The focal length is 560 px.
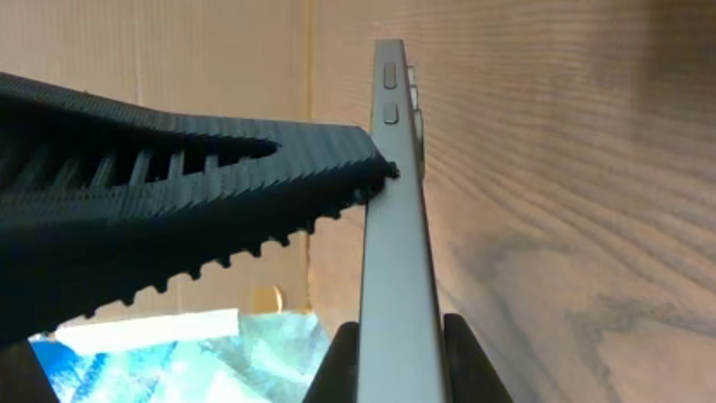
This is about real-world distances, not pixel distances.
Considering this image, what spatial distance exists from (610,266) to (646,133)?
0.182 feet

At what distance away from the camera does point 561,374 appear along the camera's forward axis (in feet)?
0.833

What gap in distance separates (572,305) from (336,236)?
1.424 feet

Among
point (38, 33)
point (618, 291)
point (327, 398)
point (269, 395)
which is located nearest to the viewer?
point (327, 398)

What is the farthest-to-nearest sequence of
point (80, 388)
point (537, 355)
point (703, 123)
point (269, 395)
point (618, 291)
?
point (269, 395) → point (80, 388) → point (537, 355) → point (618, 291) → point (703, 123)

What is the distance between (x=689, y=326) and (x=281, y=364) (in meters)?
0.753

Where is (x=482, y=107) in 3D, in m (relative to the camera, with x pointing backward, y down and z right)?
(-0.307, -0.053, 0.070)

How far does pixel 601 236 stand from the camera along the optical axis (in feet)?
0.724

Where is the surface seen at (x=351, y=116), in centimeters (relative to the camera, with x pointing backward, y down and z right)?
(-56.3, -8.7, -0.5)

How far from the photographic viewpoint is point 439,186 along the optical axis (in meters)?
0.369

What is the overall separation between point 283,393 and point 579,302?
0.723m

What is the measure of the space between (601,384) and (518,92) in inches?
5.42

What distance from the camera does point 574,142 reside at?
9.16 inches

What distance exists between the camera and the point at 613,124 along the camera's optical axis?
20.9 cm

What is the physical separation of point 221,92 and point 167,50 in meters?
0.081

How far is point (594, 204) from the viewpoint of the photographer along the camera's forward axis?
222mm

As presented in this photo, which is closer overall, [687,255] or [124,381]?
[687,255]

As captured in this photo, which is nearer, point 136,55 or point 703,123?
point 703,123

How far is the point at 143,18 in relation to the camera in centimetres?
68.2

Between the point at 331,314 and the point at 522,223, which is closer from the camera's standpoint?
the point at 522,223

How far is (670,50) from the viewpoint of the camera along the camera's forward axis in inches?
7.08

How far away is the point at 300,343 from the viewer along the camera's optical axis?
873 mm

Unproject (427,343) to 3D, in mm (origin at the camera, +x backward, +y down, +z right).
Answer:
(-73, 18, 9)
